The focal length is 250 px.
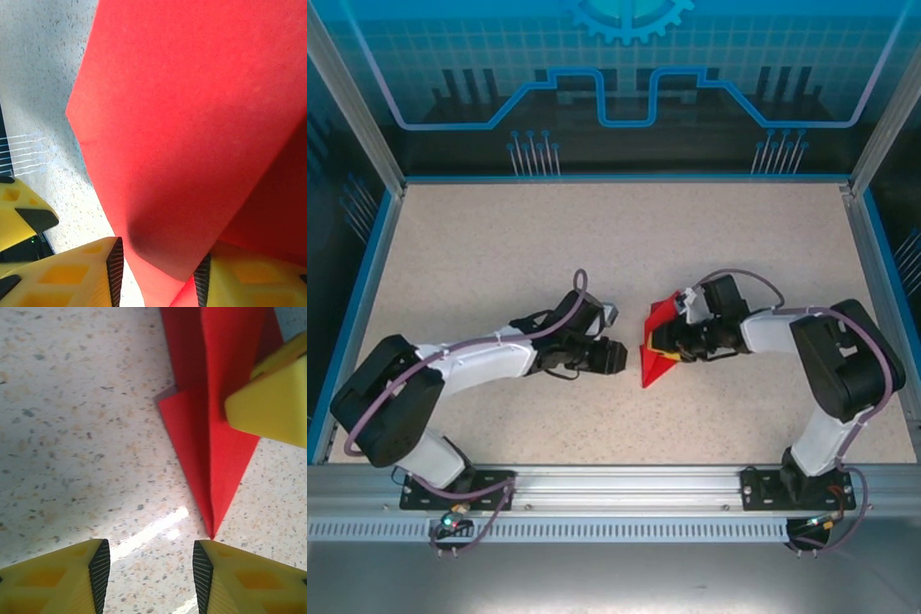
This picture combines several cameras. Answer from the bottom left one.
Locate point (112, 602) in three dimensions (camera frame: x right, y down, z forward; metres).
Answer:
(-0.022, 0.077, 0.134)

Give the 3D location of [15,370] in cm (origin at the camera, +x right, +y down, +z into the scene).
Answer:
(-6.1, -4.0, 10.8)

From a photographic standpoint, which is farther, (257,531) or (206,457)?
(257,531)

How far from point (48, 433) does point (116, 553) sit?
0.072 m

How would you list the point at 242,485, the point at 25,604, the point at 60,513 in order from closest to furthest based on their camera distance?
the point at 25,604, the point at 60,513, the point at 242,485

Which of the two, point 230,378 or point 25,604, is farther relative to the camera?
point 230,378

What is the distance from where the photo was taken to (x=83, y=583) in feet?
0.207

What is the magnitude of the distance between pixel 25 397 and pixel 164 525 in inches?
3.93

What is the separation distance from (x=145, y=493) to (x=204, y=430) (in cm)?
5.0

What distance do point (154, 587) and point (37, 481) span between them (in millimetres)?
91

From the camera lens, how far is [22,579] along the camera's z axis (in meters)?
0.062

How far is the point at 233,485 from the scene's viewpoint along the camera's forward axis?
0.160 meters

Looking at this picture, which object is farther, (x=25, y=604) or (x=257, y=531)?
(x=257, y=531)

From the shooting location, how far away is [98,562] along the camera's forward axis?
7.7cm

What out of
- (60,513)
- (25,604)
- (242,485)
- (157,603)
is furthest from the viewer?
(242,485)

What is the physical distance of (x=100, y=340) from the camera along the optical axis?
0.125 metres

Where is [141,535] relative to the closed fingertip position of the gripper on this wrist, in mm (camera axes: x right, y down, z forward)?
(-6, 8, 47)

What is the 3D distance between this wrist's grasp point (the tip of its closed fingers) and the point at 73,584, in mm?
39

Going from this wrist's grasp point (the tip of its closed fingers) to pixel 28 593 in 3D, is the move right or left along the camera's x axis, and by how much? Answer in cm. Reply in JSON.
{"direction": "left", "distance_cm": 2.8}

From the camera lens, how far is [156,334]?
0.140 metres

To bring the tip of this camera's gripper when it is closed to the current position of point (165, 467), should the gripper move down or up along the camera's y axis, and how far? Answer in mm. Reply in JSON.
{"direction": "up", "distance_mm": 30}

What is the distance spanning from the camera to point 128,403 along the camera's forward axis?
0.134 m

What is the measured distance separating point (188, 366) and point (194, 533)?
0.101m

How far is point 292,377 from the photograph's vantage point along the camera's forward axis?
0.091m

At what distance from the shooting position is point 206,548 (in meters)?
0.080

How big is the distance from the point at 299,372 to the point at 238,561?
6.9 cm

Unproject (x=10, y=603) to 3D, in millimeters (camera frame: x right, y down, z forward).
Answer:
(-33, 33, 56)
